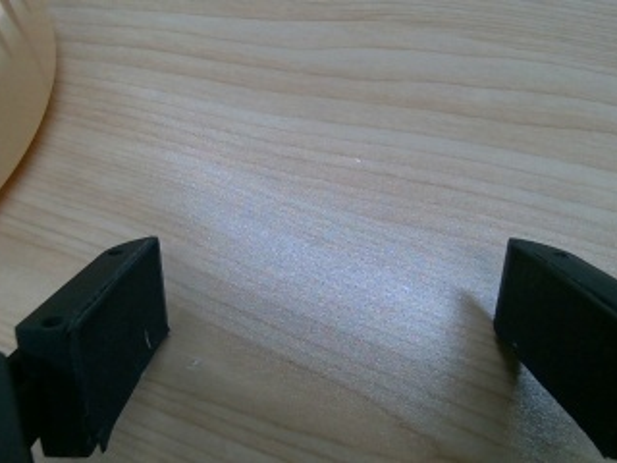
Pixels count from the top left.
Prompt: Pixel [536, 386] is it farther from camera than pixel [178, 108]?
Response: no

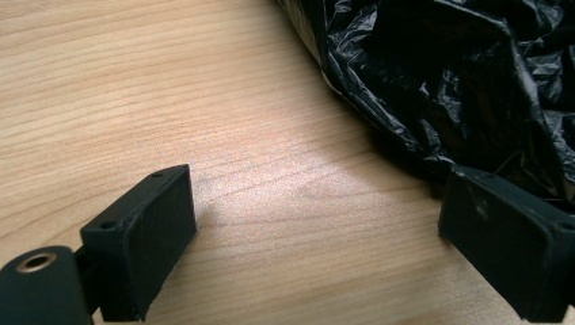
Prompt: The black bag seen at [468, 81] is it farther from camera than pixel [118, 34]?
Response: no

